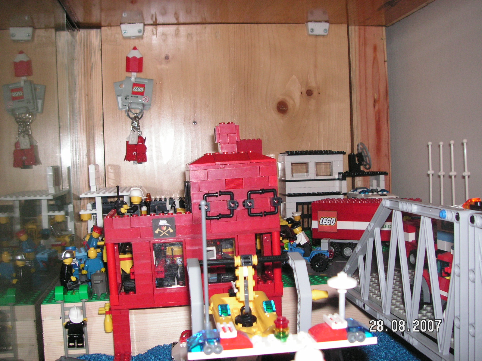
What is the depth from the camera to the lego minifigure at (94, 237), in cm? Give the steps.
Edge pixels: (96, 225), (87, 249)
Physical span across the view: about 3.2 cm
Apparent span = sqrt((96 - 87)^2 + (249 - 225)^2) = 26 px
Focal length: about 530 px
Depth = focal length * physical span / apparent span = 530 * 3.2 / 26 = 65.2 cm
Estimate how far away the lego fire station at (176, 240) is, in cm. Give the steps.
Edge pixels: (238, 125), (116, 358)
Physical span across the view: about 25.4 cm
Apparent span = sqrt((238 - 116)^2 + (358 - 125)^2) = 263 px
Depth = focal length * physical span / apparent span = 530 * 25.4 / 263 = 51.2 cm
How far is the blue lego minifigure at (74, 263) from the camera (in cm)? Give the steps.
Edge pixels: (67, 246), (78, 278)
Physical span across the view: about 3.8 cm
Apparent span = sqrt((78 - 67)^2 + (278 - 246)^2) = 34 px
Depth = focal length * physical span / apparent span = 530 * 3.8 / 34 = 59.2 cm
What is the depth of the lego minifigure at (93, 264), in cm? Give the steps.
Edge pixels: (79, 278), (104, 266)
Physical span across the view: about 3.0 cm
Apparent span = sqrt((104 - 79)^2 + (278 - 266)^2) = 28 px
Depth = focal length * physical span / apparent span = 530 * 3.0 / 28 = 56.8 cm
